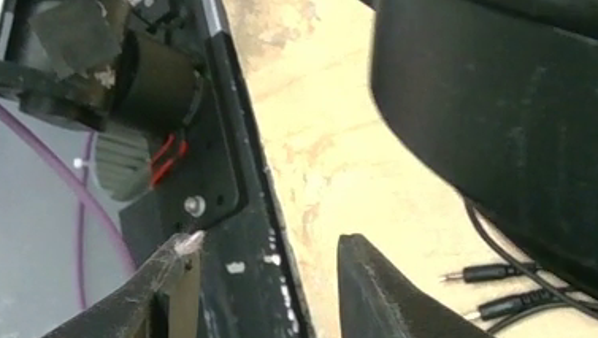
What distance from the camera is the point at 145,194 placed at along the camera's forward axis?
0.489 meters

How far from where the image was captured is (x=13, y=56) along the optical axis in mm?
359

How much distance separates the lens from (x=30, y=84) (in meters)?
0.361

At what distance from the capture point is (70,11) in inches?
14.47

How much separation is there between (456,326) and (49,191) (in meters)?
0.528

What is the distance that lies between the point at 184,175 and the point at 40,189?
0.183 m

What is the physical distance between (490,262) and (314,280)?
10.5 cm

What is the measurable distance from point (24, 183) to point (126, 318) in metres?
0.549

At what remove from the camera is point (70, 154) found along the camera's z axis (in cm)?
56.2

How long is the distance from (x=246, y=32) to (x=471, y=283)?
0.764ft

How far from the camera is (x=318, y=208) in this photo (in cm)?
40.3

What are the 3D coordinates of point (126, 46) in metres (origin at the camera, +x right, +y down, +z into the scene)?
(-0.109, -0.076, 0.428)

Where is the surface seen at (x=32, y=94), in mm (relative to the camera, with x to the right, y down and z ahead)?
(-144, -40, 366)

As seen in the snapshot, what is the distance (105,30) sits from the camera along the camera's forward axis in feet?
1.241

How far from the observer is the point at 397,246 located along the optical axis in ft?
1.201

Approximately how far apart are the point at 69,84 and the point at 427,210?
20.3 centimetres

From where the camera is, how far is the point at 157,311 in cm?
9.9

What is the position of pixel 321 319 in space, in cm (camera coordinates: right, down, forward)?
(1.2, 8.5, 38.7)
